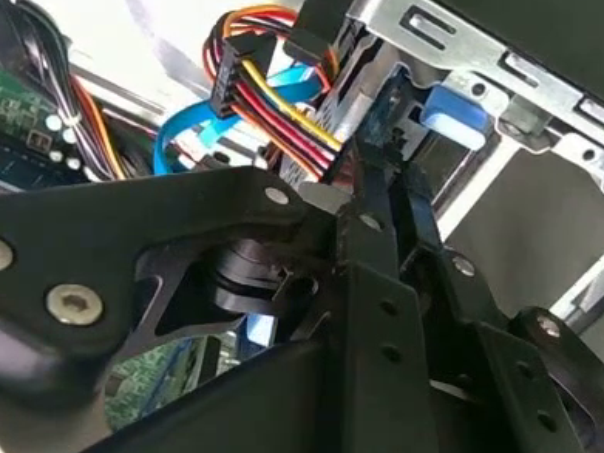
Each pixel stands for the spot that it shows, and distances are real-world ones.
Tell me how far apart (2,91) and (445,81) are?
0.248 m

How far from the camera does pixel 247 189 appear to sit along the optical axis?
113 mm

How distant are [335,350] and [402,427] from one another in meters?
0.016

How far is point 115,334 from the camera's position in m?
0.074

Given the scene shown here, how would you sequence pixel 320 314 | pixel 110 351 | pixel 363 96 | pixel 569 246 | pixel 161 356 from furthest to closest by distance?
pixel 161 356, pixel 569 246, pixel 363 96, pixel 320 314, pixel 110 351

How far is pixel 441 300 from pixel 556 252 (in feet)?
0.342

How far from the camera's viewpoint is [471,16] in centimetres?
12.4

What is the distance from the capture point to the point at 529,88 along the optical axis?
0.448ft

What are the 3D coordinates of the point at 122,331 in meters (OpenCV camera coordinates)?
(-0.021, 0.013, 0.075)

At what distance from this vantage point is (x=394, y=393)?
7.7 cm

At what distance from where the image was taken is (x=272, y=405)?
78 millimetres

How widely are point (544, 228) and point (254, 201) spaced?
0.512 feet

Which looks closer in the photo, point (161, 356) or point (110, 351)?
point (110, 351)

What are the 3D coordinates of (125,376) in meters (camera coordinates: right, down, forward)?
(-0.118, 0.101, 0.419)

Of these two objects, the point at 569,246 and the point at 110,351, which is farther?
the point at 569,246

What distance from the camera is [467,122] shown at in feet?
0.486

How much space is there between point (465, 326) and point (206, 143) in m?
0.176

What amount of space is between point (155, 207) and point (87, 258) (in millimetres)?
18

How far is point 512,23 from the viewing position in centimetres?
12.4

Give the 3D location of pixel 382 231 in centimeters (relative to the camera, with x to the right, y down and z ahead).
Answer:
(1.6, 0.1, 12.2)

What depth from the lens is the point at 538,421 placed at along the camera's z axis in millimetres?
85

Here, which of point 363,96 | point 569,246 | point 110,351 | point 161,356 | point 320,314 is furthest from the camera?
point 161,356

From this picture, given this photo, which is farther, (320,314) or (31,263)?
(320,314)
